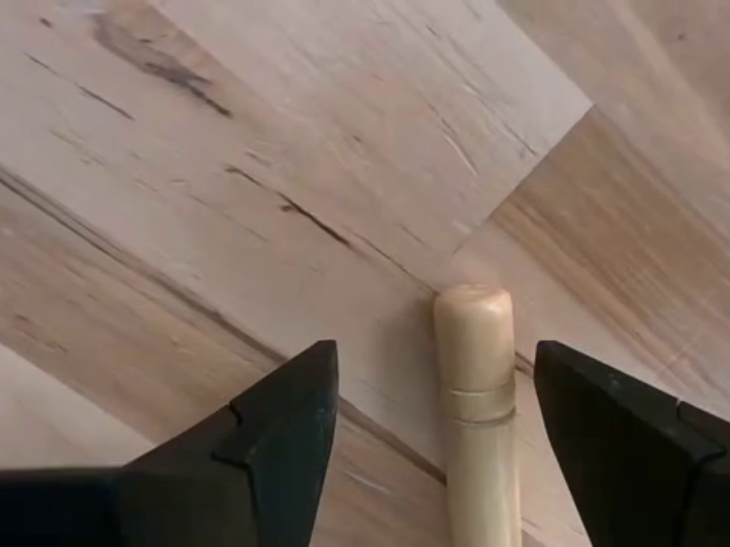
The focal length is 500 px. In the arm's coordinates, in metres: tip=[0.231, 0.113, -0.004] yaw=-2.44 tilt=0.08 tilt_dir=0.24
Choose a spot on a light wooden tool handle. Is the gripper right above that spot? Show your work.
Light wooden tool handle: pixel (476, 398)
Spot straight below the gripper: (447, 357)
Gap right in the image ≈ 0.007 m
Gap up in the image ≈ -0.007 m
Image right, in the arm's axes = (cos(yaw), sin(yaw)) = (cos(-2.44), sin(-2.44)) = (-0.764, -0.645)
Image up, in the arm's axes = (-sin(yaw), cos(yaw)) = (0.645, -0.764)
Move = gap right × image right + gap up × image up = 0.007 × (-0.764, -0.645) + (-0.007) × (0.645, -0.764) = (-0.010, 0.001) m
Target = tip + move = (0.231, 0.113) + (-0.010, 0.001) = (0.221, 0.114) m
Length of the move = √((-0.010)² + 0.001²) = 0.010 m
Lined up (within 0.02 m)? 0.010 < 0.02, so yes
